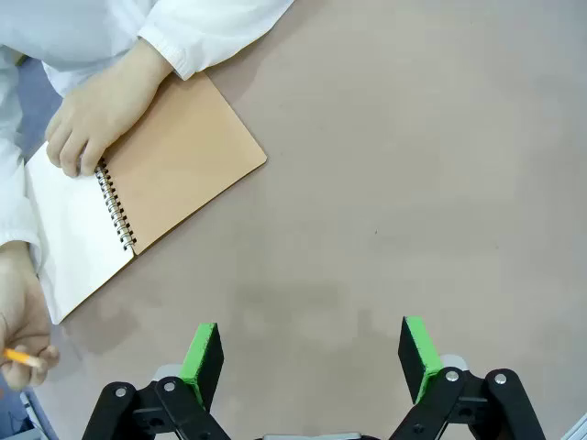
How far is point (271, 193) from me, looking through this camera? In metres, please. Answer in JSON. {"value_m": 0.262}
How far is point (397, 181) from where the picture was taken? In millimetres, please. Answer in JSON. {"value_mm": 247}
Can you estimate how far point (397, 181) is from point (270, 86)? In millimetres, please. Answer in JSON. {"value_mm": 139}
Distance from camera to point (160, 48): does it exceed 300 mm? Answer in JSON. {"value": false}
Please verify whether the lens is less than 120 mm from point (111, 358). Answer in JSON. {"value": false}
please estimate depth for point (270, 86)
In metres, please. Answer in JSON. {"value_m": 0.279}
